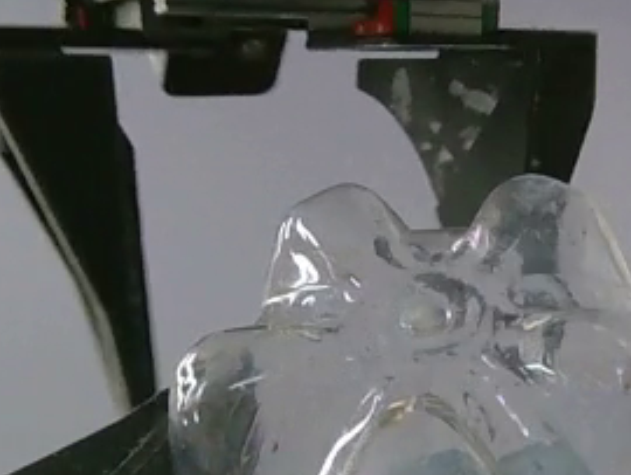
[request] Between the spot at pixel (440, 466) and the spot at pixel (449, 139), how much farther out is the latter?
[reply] Roughly 14.5cm.
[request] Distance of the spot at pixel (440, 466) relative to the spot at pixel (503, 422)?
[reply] ~0.9cm
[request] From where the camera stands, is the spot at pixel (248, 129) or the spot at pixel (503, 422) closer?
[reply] The spot at pixel (503, 422) is closest.
